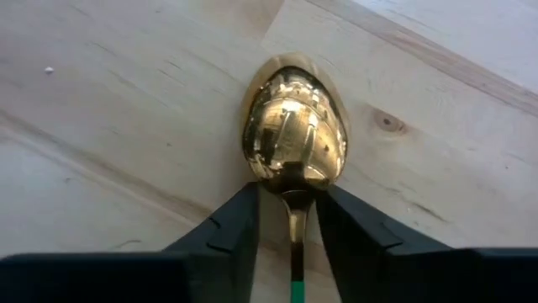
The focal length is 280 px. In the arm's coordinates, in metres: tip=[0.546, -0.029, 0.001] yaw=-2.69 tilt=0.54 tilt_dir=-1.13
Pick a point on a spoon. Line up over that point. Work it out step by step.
Spoon: at (296, 125)
Spot straight below the gripper: (294, 197)
Error right in the picture ≈ -0.001 m
Error up in the picture ≈ 0.024 m
Picture right, in the arm's axes = (cos(yaw), sin(yaw)) = (cos(-2.69), sin(-2.69)) = (-0.900, -0.436)
Picture up, in the arm's axes = (-sin(yaw), cos(yaw)) = (0.436, -0.900)
Move = error right × picture right + error up × picture up = -0.001 × (-0.900, -0.436) + 0.024 × (0.436, -0.900) = (0.011, -0.021) m
Goal = tip + move = (0.546, -0.029) + (0.011, -0.021) = (0.557, -0.050) m
Distance to move = √(0.011² + (-0.021)²) = 0.024 m
Already lined up (within 0.02 m)? 0.024 ≥ 0.02, so no
